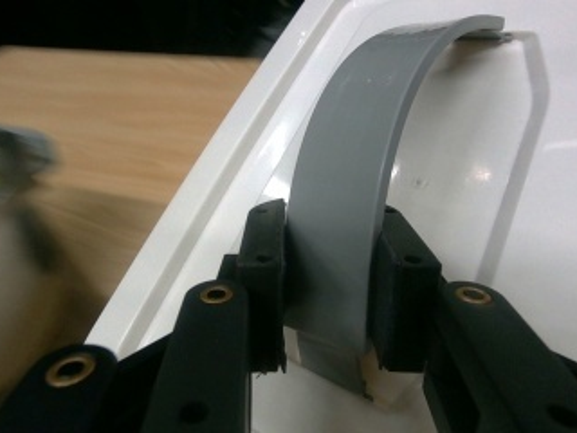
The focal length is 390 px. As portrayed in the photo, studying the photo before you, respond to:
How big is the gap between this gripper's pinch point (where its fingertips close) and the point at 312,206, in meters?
0.02

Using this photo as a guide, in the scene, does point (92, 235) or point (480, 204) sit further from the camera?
point (92, 235)

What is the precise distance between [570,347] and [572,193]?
0.238ft

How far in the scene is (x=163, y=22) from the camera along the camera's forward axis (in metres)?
1.40

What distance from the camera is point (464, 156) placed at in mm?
177

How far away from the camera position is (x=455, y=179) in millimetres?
172

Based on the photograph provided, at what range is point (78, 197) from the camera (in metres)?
0.33

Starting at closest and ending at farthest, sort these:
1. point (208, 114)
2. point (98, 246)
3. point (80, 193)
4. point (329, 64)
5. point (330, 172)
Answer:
point (330, 172) < point (329, 64) < point (98, 246) < point (80, 193) < point (208, 114)

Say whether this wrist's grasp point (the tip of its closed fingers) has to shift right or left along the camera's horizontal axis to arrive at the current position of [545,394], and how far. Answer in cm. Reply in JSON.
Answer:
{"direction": "right", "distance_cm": 2.7}

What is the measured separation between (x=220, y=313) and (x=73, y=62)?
1.864 ft

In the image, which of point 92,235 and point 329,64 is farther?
point 92,235

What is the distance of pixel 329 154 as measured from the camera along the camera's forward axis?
9.6cm

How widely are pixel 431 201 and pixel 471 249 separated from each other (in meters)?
0.03

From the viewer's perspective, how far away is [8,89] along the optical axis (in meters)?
0.49

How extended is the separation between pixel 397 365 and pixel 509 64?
0.18 meters

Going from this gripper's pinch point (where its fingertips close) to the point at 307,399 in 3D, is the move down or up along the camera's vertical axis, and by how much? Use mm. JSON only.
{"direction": "down", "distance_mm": 51}

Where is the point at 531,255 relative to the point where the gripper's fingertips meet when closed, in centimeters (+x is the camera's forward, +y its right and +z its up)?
(2.7, 7.9, -0.7)

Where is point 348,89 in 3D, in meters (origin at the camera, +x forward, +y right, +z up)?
(0.104, 0.016, 0.034)

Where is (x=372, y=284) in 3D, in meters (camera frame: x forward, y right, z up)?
(0.089, 0.019, -0.015)

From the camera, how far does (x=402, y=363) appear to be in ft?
0.27

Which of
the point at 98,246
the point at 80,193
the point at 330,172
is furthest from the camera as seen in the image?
the point at 80,193

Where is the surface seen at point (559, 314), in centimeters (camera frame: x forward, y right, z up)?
(12.0, 8.3, -3.0)

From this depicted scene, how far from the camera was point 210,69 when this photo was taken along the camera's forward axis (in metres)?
0.45

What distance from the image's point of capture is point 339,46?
21.8 centimetres

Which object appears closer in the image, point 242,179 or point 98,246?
point 242,179

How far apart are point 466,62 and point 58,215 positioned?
12.47 inches

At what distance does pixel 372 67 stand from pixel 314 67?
0.381 feet
